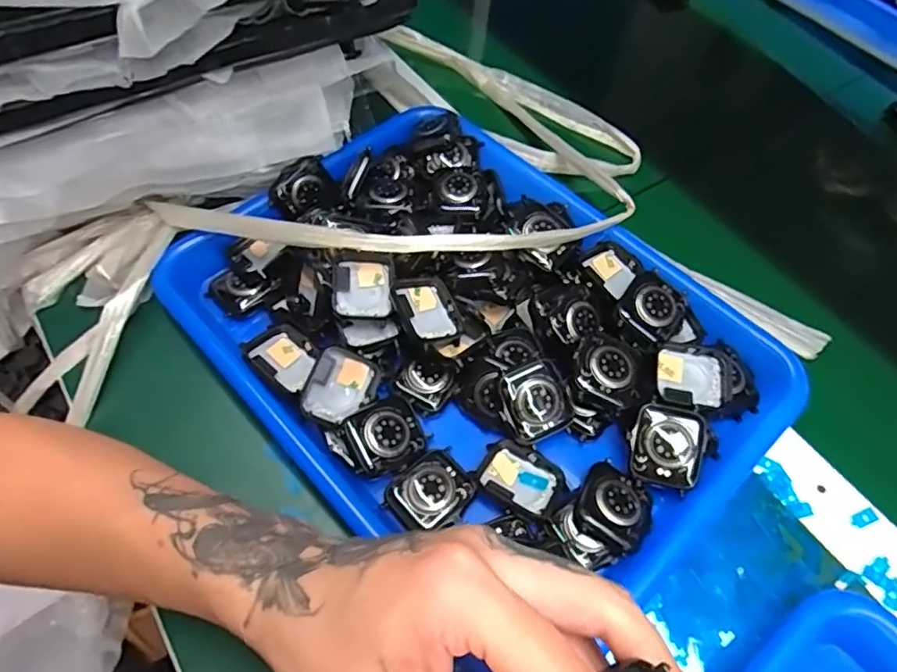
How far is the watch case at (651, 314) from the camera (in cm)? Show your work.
Endpoints: (670, 286), (626, 339)
True size ≈ 4.1 cm
Size in the image = sqrt((670 - 626)^2 + (339 - 286)^2) = 69 px
Focal length ≈ 590 px
Depth = focal length * true size / size in the image = 590 * 4.1 / 69 = 35.1 cm
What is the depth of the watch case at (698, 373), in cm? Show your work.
Endpoints: (656, 378), (731, 378)
True size ≈ 4.2 cm
Size in the image = 731 - 656 = 75 px
Depth = focal length * true size / size in the image = 590 * 4.2 / 75 = 33.0 cm
